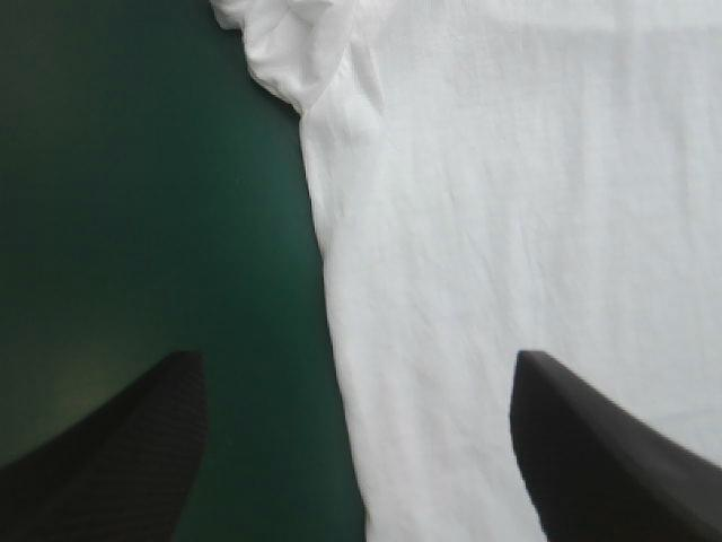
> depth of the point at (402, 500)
Depth: 0.279 m.
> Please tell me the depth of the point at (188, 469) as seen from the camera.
Roughly 0.111 m from the viewpoint.
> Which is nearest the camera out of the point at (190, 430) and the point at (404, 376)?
The point at (190, 430) is closer.
